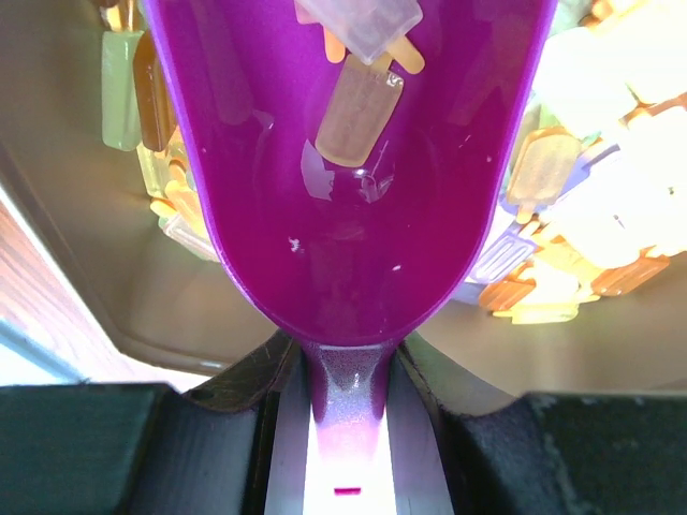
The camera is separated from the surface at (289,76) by 108mm.
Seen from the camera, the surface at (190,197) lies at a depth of 152mm.
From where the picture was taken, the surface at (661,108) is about 98mm away.
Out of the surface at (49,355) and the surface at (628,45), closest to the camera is the surface at (628,45).
